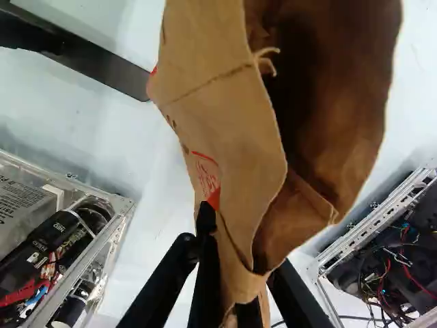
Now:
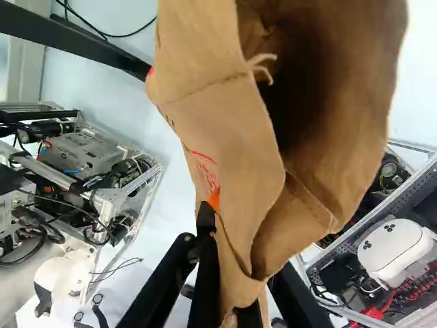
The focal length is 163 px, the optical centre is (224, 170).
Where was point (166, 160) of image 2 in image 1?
[136, 194]
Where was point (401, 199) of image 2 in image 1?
out of view
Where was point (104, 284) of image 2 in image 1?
out of view
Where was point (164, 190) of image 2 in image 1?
[137, 234]
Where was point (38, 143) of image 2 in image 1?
out of view
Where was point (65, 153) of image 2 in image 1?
out of view
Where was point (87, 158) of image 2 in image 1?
out of view
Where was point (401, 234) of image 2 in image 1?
out of view
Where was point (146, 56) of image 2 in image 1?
[80, 24]
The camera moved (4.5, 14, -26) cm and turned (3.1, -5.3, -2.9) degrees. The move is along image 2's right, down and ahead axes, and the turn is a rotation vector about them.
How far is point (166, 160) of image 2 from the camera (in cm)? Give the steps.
In image 1: (136, 194)
Lens distortion: small
Without the rotation = (136, 194) rotated by (-3.1, 5.3, 2.9) degrees = (153, 198)
Disparity in y = 198 - 160 = 38 px
Pixels from centre = 198 - 170 = 28 px
Depth = (focal length * move down - pixels from centre * move ahead) / disparity = (163 * 14 - 28 * (-26)) / 38 = (2282 - (-728)) / 38 = 3010 / 38 = 79.2 cm
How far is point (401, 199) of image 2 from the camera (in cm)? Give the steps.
In image 1: out of view, so can't triangulate
Estimated depth: about 43.6 cm
